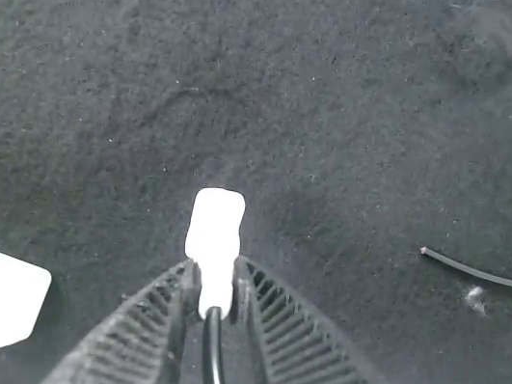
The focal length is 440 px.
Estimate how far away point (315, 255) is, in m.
0.182
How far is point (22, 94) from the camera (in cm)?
18.4
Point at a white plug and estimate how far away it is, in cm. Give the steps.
Position in the image: (216, 226)
Endpoints: (185, 250), (237, 257)
Span in the image = sqrt((237 - 185)**2 + (257 - 250)**2) = 52 px
True span ~ 1.7 cm
Depth = focal length * true span / span in the image = 440 * 1.7 / 52 = 14.4 cm
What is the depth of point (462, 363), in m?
0.180
